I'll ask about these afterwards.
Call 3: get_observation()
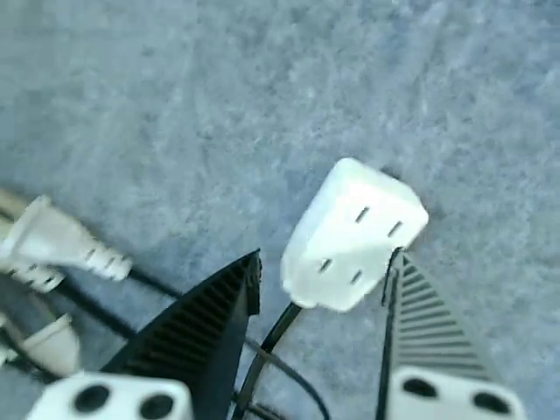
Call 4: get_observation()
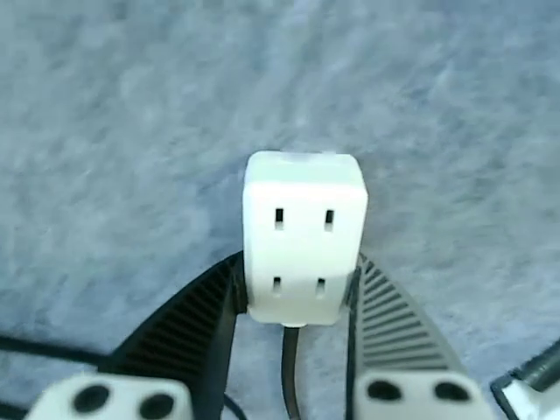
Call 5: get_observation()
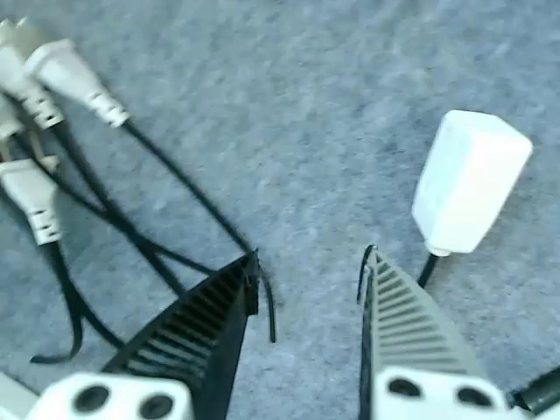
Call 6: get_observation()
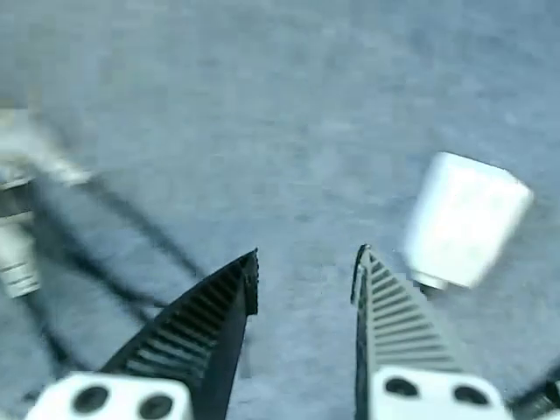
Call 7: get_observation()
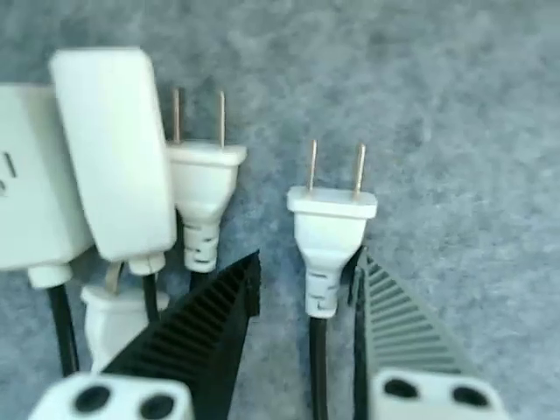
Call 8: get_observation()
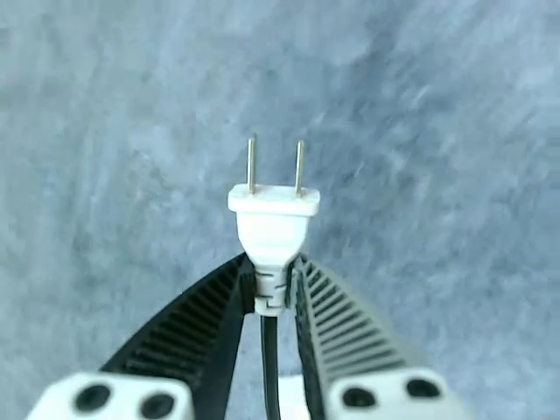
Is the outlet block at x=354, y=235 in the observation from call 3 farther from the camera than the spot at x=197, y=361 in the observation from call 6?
yes
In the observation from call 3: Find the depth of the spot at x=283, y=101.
roughly 12.6 cm
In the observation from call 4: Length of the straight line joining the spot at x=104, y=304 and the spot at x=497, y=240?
roughly 14.1 cm
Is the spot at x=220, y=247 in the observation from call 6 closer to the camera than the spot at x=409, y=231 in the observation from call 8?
no
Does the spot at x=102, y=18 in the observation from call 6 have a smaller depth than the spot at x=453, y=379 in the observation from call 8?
yes
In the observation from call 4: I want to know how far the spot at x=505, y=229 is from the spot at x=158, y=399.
roughly 12.9 cm
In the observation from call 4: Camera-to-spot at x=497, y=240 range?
roughly 14.6 cm
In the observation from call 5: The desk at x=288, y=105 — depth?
roughly 16.8 cm
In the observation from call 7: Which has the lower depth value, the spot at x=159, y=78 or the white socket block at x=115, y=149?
the white socket block at x=115, y=149
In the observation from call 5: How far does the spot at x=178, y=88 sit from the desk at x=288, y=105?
roughly 5.0 cm
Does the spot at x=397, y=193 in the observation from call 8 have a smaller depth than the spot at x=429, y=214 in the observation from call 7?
no
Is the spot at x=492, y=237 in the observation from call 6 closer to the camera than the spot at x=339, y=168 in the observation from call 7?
no
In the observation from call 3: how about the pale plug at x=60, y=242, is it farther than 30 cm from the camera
no
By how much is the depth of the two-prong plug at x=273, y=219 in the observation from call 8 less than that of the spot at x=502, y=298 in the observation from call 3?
3.9 cm
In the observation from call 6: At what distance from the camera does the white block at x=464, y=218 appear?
roughly 15.4 cm
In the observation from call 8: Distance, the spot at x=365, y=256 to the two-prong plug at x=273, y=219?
roughly 6.4 cm
